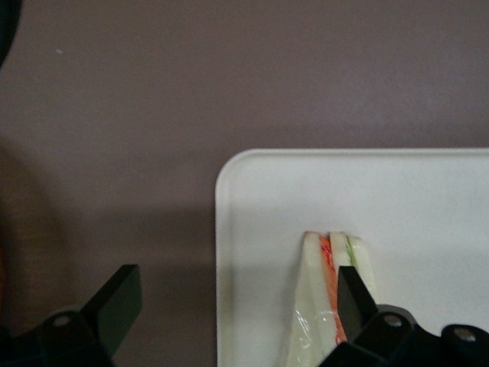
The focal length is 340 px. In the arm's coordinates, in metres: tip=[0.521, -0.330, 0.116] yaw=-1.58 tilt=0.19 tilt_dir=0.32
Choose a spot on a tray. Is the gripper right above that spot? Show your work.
Tray: at (448, 219)
Going straight down, the gripper lands at: (259, 228)
Error right in the picture ≈ 0.152 m
Error up in the picture ≈ 0.005 m
Picture right, in the arm's axes = (cos(yaw), sin(yaw)) = (cos(-1.58), sin(-1.58)) = (-0.009, -1.000)
Picture up, in the arm's axes = (-sin(yaw), cos(yaw)) = (1.000, -0.009)
Move = error right × picture right + error up × picture up = 0.152 × (-0.009, -1.000) + 0.005 × (1.000, -0.009) = (0.004, -0.152) m
Target = tip + move = (0.521, -0.330) + (0.004, -0.152) = (0.525, -0.482) m
Length of the move = √(0.004² + (-0.152)²) = 0.152 m
Lined up (within 0.02 m)? 0.152 ≥ 0.02, so no
